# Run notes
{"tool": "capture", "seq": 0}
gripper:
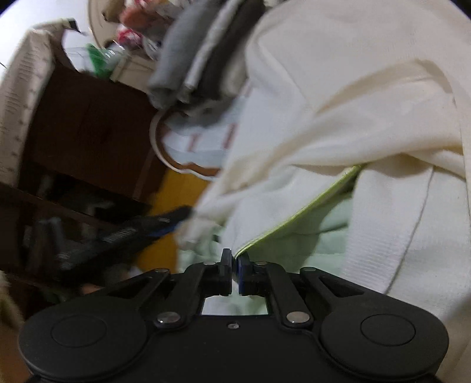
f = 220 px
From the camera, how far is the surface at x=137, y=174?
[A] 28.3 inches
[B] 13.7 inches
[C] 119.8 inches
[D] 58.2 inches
[A]
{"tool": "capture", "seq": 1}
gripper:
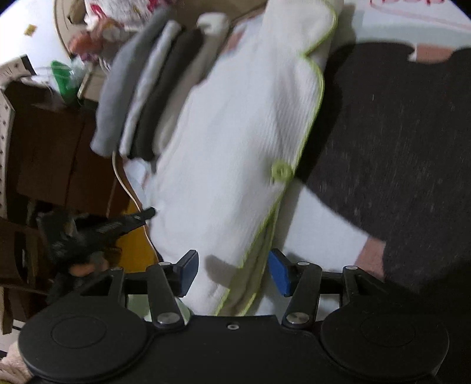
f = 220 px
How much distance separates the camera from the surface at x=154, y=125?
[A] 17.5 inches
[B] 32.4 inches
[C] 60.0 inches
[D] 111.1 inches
[A]
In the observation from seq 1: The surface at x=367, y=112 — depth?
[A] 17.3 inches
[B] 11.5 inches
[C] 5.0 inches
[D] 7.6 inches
[C]
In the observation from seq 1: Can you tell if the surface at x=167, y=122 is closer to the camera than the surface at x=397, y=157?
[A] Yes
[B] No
[B]
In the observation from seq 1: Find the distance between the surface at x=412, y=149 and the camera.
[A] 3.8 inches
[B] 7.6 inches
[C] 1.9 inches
[A]
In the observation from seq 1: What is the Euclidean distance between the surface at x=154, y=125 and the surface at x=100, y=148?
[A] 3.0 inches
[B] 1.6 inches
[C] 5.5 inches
[C]
